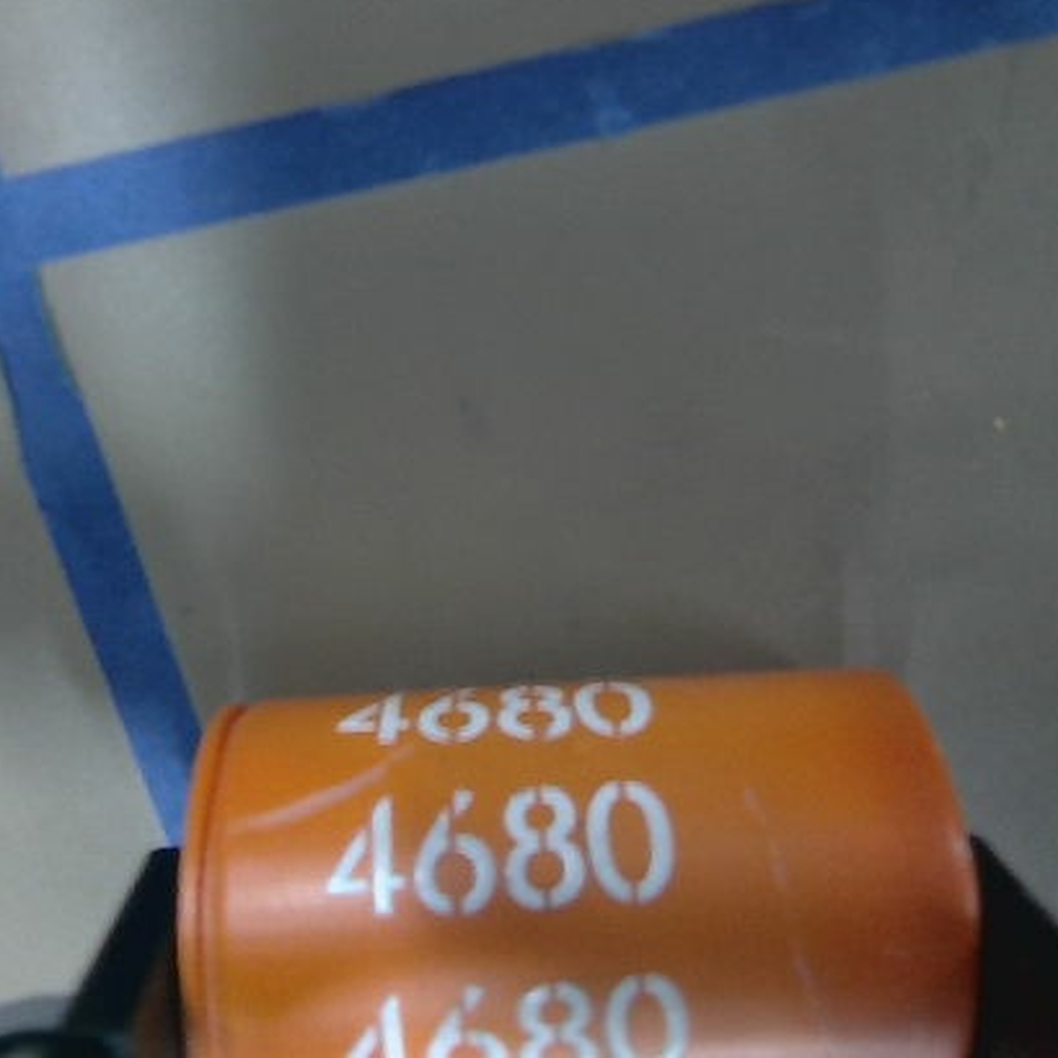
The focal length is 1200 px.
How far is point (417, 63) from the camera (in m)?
0.13
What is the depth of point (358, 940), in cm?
11.9
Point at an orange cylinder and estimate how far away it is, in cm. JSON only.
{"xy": [647, 865], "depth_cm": 12.0}
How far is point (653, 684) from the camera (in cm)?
13.8
